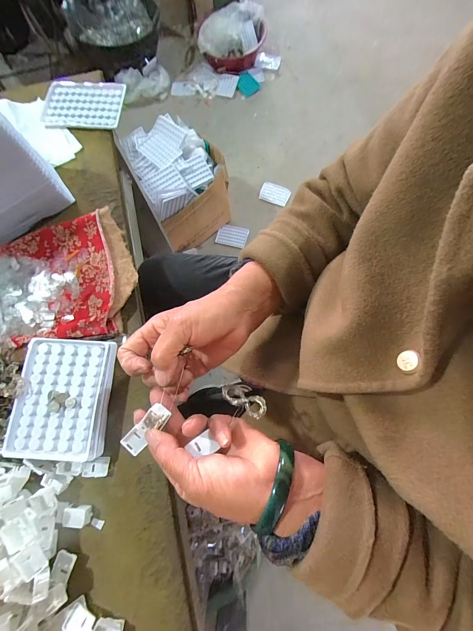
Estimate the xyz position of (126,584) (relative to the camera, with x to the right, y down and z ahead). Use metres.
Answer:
(-0.113, 0.274, 0.274)

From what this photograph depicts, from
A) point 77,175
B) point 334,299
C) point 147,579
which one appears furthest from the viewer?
point 77,175

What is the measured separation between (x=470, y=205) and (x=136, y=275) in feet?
1.104

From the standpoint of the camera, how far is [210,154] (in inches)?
36.86

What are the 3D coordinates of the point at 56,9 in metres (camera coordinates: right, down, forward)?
(-0.826, -1.402, 1.231)

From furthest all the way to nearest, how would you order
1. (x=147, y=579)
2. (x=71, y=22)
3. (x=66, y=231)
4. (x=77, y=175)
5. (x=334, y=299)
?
(x=71, y=22) > (x=77, y=175) > (x=66, y=231) > (x=147, y=579) > (x=334, y=299)

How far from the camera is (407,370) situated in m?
0.180

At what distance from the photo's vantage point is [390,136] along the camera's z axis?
0.218m

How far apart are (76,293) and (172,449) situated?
0.808 ft

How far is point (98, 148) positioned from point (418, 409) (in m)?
0.528

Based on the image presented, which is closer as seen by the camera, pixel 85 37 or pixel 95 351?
pixel 95 351

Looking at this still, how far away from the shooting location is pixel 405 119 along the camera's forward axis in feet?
0.664

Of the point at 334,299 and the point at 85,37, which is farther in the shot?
the point at 85,37

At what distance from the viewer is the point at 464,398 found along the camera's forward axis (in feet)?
0.506

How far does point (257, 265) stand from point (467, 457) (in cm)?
20.8

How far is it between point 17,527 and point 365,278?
399 mm

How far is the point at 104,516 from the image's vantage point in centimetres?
29.4

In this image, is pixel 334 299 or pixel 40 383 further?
pixel 40 383

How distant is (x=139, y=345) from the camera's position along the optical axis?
0.249 m

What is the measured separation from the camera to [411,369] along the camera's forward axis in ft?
0.585

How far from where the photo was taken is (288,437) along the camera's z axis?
38.7 centimetres

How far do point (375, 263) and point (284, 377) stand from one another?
0.187m

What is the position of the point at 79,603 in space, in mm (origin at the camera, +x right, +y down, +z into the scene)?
(-156, 288, 267)
